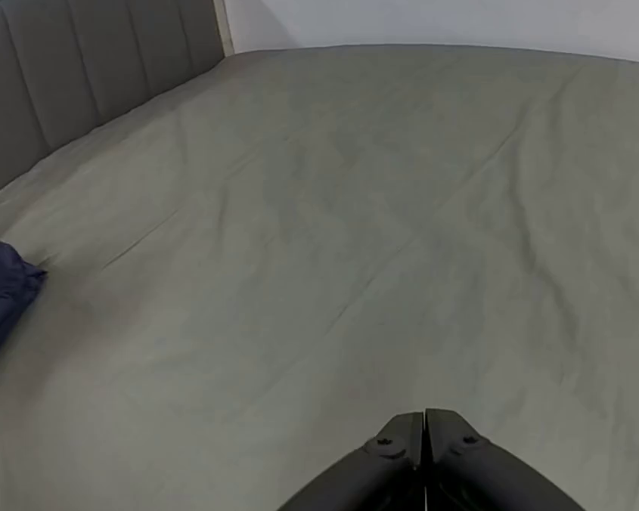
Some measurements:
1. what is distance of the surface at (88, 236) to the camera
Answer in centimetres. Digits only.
48.7
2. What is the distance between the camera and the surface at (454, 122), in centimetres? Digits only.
53.4
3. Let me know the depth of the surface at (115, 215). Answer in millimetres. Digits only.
511
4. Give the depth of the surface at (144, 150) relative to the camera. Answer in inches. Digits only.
26.4
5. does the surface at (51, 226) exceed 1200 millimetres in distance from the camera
No
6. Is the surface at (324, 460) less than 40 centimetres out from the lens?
Yes
